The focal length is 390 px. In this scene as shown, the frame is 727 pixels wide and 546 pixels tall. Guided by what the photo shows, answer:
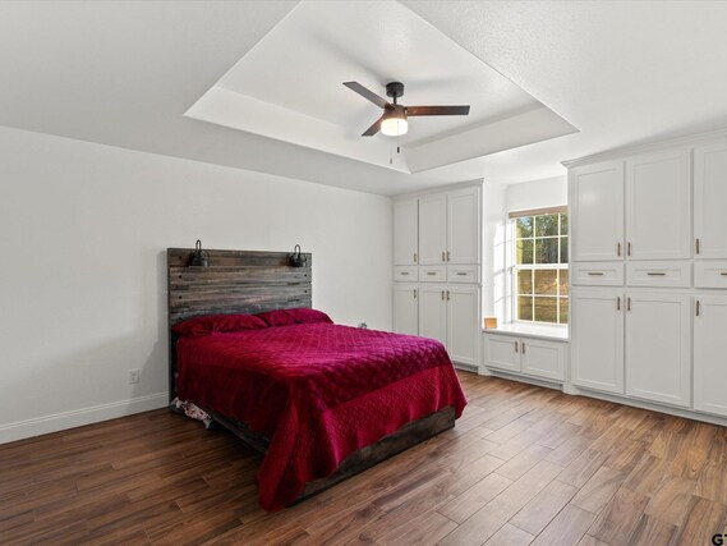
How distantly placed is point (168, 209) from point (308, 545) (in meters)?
3.06

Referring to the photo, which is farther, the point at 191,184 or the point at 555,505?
the point at 191,184

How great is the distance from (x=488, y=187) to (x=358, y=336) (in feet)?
8.61

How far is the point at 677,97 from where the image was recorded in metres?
2.47

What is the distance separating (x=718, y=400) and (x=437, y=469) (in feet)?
7.92

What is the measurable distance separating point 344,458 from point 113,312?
2.43 metres

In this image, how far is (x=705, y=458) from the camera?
2.54m

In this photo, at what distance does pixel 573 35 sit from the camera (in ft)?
5.99

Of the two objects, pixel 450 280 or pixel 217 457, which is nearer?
pixel 217 457

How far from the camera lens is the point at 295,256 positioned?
4.44 m

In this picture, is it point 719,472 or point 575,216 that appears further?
point 575,216

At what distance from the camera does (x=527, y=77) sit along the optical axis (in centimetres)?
222

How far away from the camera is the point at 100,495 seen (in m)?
2.21

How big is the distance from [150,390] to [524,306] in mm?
4286

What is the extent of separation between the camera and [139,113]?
268cm

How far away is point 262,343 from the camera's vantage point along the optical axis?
121 inches

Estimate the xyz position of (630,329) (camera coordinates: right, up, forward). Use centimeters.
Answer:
(242, -51, 349)

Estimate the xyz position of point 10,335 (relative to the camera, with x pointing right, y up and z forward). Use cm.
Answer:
(-263, -47, 292)

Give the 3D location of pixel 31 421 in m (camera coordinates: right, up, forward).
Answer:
(-2.53, -1.13, 2.98)

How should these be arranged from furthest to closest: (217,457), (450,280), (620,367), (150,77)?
1. (450,280)
2. (620,367)
3. (217,457)
4. (150,77)

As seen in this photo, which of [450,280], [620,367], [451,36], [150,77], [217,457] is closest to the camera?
[451,36]

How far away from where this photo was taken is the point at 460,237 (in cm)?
484

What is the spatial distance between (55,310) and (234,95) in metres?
2.20
